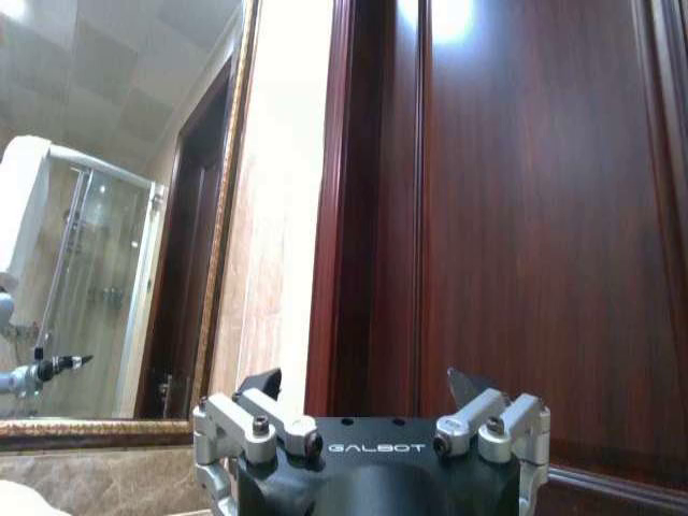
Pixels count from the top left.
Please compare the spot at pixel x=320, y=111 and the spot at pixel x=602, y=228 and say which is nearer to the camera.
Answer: spot at pixel x=602, y=228
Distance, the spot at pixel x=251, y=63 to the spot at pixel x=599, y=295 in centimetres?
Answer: 113.4
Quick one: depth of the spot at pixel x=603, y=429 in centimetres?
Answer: 46.0
